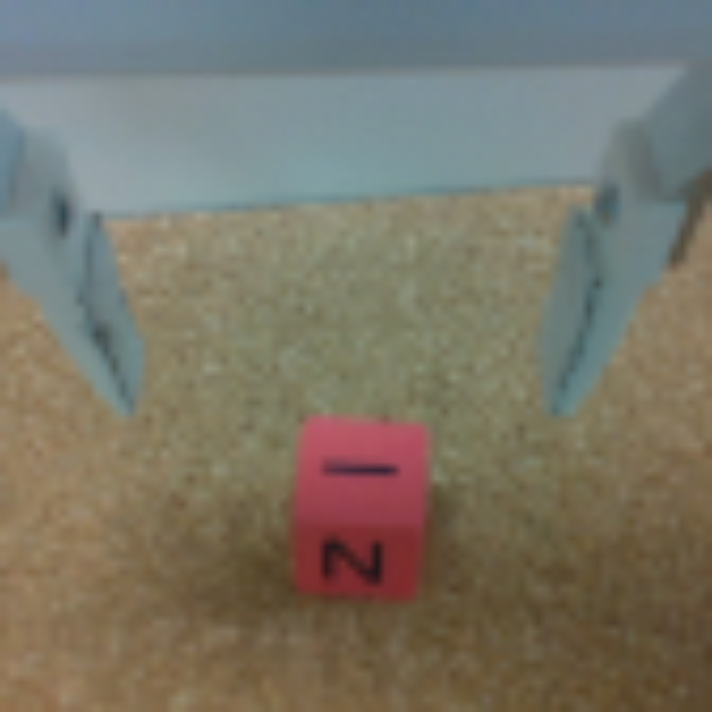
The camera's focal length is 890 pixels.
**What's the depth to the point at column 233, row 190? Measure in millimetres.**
379 mm

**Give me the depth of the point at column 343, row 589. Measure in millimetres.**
245 mm

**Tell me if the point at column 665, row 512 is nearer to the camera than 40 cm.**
yep

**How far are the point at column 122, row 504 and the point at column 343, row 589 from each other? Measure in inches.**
2.9 in

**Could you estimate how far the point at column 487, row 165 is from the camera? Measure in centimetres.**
39.1 cm

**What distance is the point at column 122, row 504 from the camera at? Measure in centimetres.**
26.8 cm

